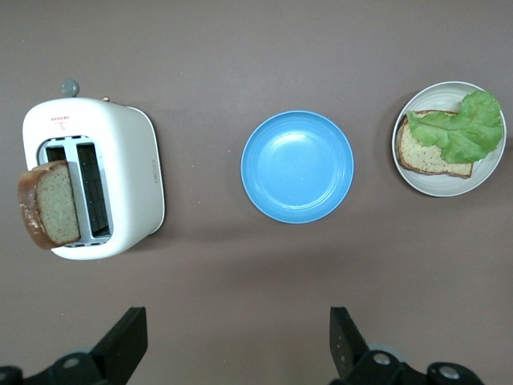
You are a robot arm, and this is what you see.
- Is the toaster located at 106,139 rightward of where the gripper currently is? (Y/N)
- N
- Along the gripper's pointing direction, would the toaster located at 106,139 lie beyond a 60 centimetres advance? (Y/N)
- N
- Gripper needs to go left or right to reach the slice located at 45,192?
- I'd say left.
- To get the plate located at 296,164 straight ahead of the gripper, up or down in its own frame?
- You'd move up.
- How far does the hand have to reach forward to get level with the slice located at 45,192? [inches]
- Approximately 8.2 inches.
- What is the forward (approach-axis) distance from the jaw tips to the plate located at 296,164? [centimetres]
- The plate located at 296,164: 40.9 centimetres.
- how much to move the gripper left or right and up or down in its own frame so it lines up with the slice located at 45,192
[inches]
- The gripper should go 9.7 inches to the left and 1.9 inches up.
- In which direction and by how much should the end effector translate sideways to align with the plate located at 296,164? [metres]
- 0.078 metres to the right or so.
